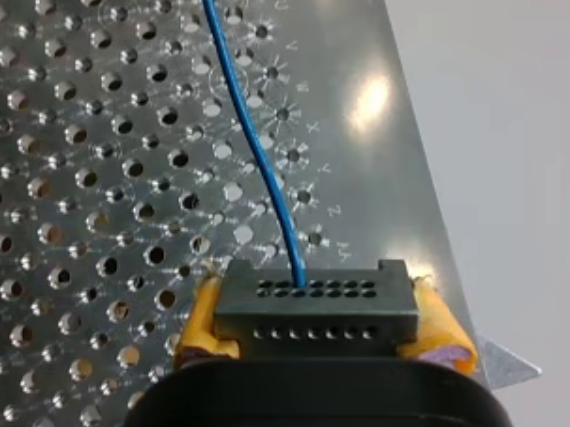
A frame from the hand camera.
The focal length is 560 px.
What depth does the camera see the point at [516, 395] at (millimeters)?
273 mm.
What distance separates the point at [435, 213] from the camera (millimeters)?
263 mm.
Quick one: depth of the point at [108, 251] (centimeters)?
24.9 cm.
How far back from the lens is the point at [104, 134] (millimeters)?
254 mm.
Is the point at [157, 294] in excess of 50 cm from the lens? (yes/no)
No.
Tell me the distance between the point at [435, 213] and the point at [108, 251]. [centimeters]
14.9 cm.
